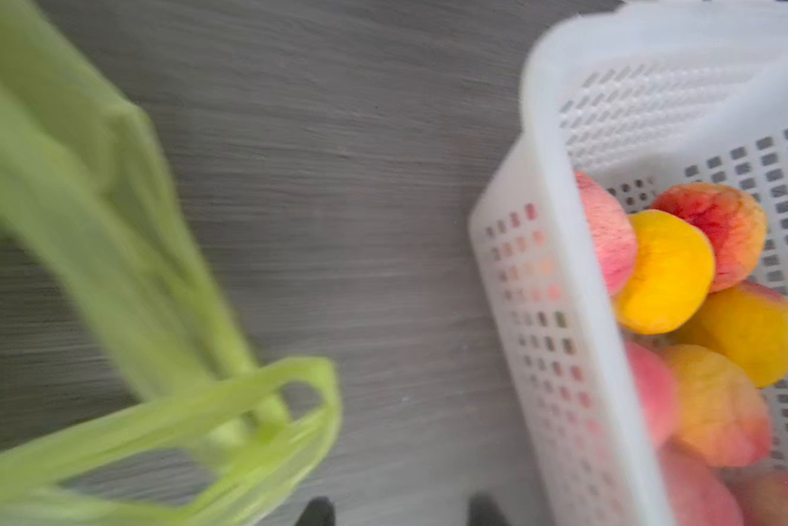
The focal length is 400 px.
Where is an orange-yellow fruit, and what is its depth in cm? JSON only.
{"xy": [662, 295], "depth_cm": 19.5}
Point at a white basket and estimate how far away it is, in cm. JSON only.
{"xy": [666, 95], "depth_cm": 19.5}
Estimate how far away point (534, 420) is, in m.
0.222
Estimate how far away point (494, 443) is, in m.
0.222
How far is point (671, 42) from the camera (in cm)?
15.5
